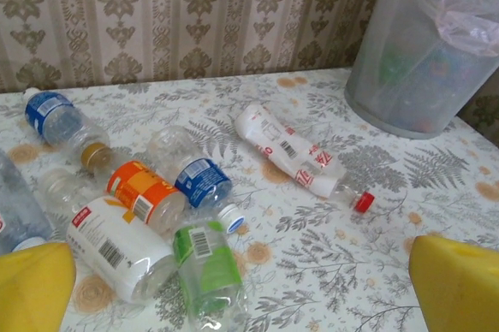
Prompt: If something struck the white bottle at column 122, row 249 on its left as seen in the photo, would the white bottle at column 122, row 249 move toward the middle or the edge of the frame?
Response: The middle.

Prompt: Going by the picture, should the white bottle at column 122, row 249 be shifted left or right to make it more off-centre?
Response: Left.

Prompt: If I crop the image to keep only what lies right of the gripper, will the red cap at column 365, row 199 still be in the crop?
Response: Yes.

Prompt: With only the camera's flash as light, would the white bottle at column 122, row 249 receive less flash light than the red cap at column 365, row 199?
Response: No.

